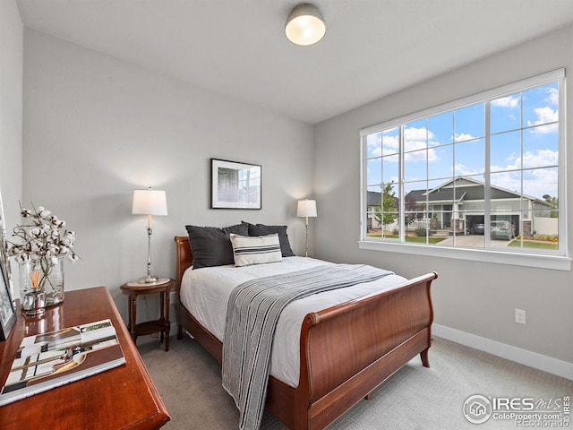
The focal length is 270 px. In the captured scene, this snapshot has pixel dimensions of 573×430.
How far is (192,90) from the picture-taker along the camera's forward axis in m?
3.12

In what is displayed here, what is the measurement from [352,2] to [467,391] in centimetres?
290

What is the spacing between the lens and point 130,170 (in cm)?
271

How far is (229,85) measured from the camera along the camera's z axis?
3.12 metres

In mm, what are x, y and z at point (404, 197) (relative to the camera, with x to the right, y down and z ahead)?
(1426, -212, 3330)

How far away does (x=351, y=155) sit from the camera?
3824 millimetres

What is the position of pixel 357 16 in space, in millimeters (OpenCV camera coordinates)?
(531, -1478, 2049)

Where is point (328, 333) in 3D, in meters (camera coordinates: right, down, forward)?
(0.22, 0.64, 1.47)

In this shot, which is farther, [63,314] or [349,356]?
[349,356]

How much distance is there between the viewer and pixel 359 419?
1.73 metres

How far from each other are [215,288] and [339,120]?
9.77 ft

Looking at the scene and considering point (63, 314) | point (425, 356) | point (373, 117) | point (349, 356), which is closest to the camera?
point (63, 314)

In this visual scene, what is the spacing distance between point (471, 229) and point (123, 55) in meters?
3.79

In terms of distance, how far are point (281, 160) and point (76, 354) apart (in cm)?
336

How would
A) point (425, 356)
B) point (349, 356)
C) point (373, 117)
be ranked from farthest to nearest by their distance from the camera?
point (373, 117)
point (425, 356)
point (349, 356)

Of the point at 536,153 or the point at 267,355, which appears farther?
the point at 536,153

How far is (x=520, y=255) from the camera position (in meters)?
2.38

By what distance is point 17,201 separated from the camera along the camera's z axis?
6.48 ft

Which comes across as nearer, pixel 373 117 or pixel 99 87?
pixel 99 87

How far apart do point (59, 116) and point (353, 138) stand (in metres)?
3.21

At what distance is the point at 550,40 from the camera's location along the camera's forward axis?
2.26m

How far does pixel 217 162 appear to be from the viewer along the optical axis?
3270 millimetres

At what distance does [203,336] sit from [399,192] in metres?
2.67
